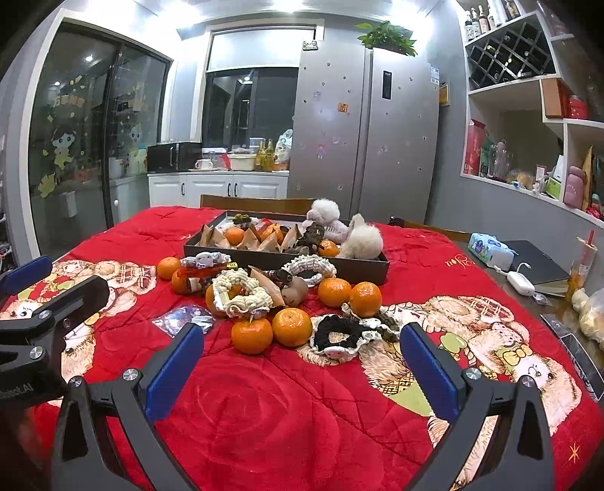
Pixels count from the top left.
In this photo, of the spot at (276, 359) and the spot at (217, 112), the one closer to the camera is the spot at (276, 359).
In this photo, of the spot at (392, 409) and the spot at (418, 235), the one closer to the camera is the spot at (392, 409).
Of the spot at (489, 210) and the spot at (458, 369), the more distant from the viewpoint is the spot at (489, 210).
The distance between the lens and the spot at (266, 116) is 75.1 inches.
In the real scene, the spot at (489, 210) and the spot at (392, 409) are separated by 42.5 inches, point to point.
